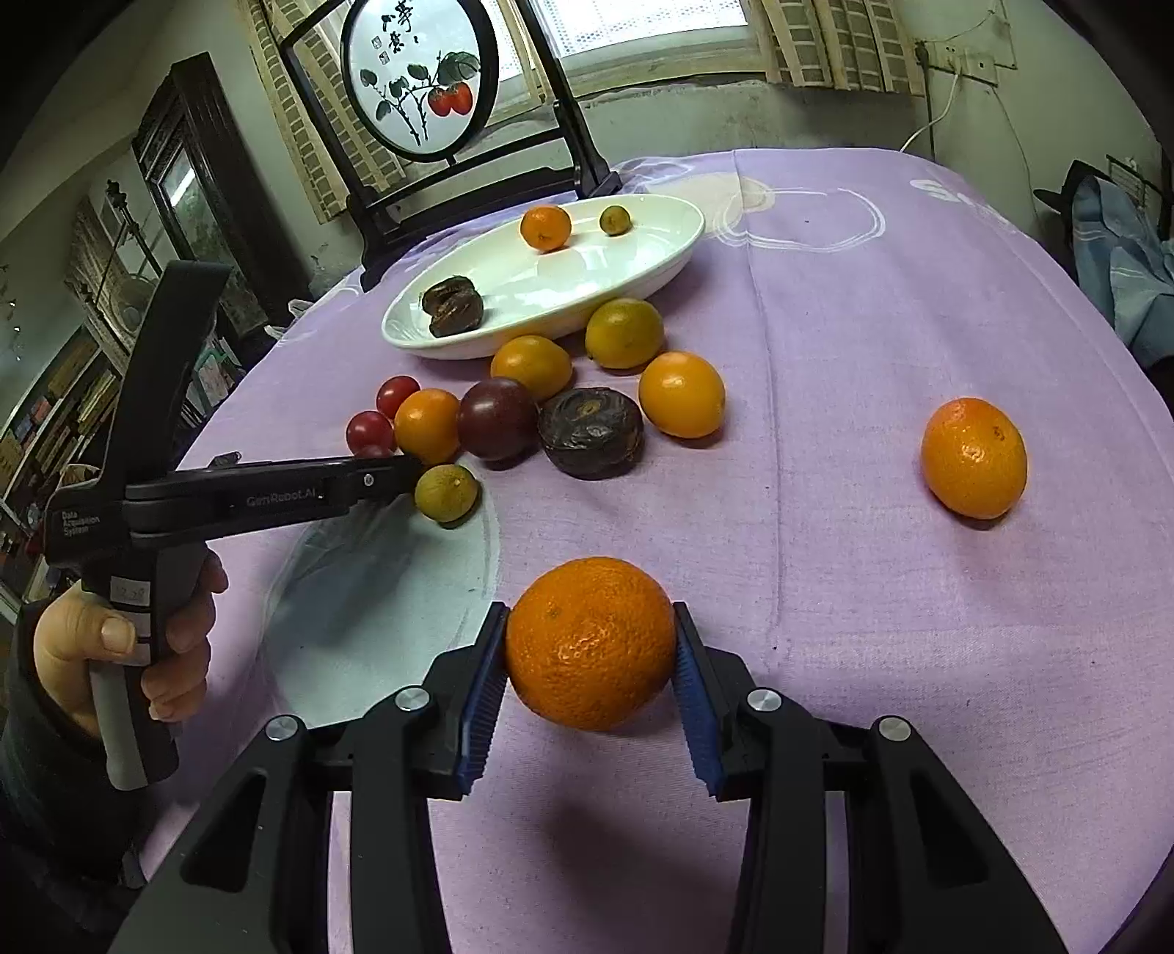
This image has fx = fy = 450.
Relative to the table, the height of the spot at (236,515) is 0.08 m.
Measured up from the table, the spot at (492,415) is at 0.03 m.
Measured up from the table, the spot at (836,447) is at 0.00 m.
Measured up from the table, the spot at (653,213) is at 0.02 m.
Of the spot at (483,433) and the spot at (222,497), the spot at (483,433) is lower.
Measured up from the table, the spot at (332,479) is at 0.06 m.
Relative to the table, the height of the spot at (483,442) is 0.02 m.
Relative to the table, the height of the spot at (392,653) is 0.00 m.
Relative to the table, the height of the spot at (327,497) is 0.06 m.
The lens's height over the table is 0.13 m.
